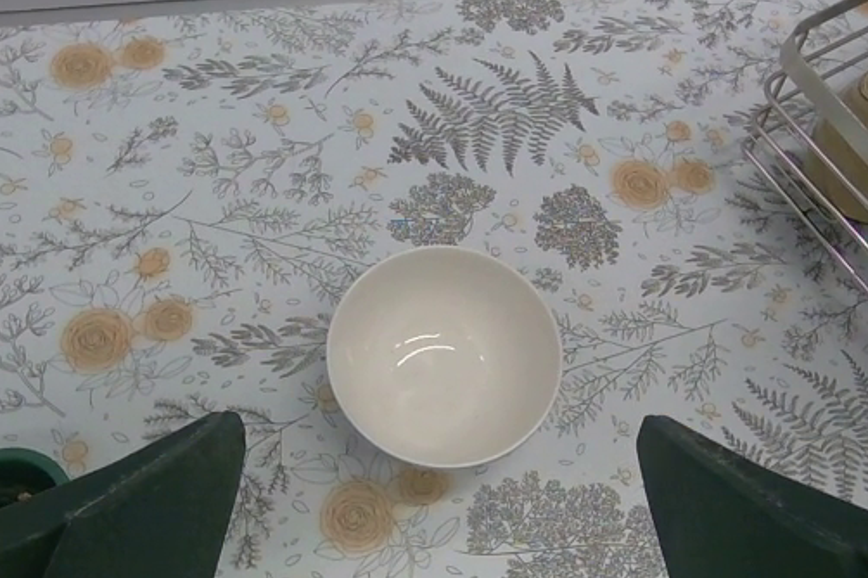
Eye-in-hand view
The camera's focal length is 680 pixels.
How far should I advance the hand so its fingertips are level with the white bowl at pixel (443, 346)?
17.7 cm
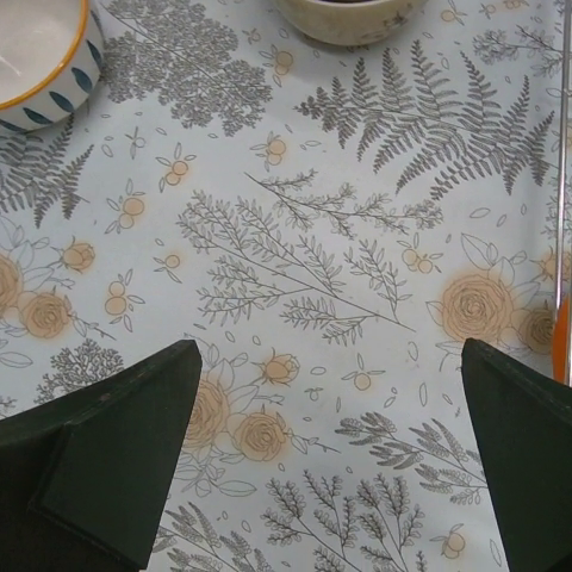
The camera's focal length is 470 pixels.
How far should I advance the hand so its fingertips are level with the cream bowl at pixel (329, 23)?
18.4 cm
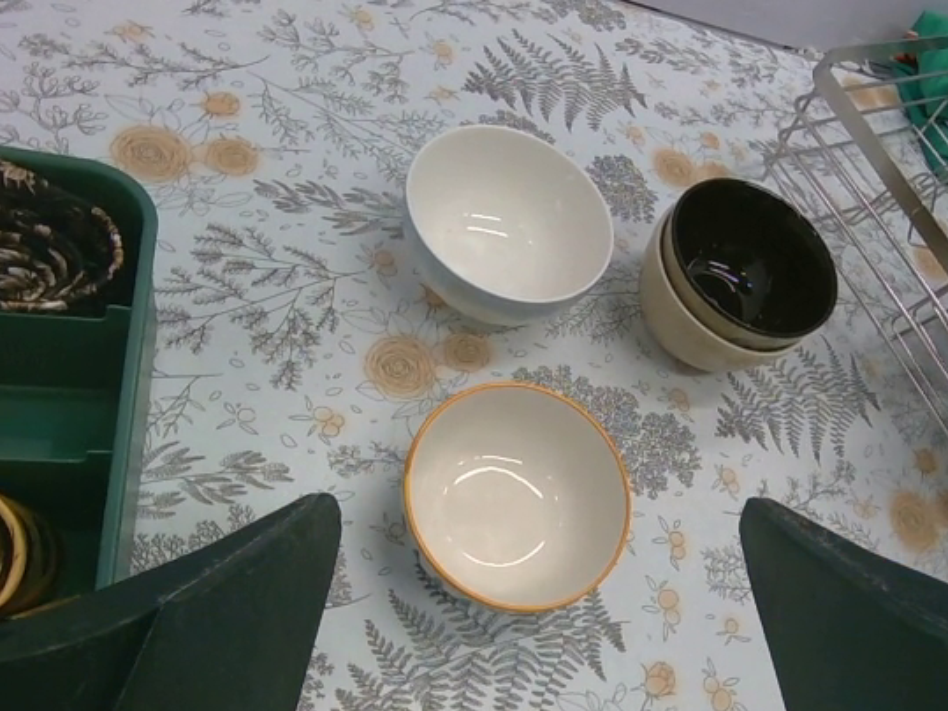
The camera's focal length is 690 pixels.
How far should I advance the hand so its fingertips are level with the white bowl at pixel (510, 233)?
27.8 cm
